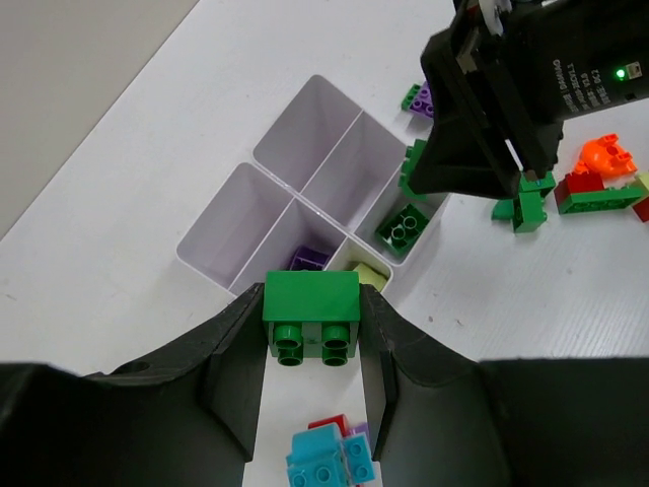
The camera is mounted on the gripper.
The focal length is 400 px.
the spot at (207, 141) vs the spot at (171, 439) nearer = spot at (171, 439)
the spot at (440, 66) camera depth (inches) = 7.3
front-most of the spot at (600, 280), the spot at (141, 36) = spot at (600, 280)
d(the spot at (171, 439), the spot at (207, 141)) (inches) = 18.7
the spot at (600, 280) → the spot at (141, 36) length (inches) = 23.8
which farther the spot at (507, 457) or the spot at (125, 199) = spot at (125, 199)
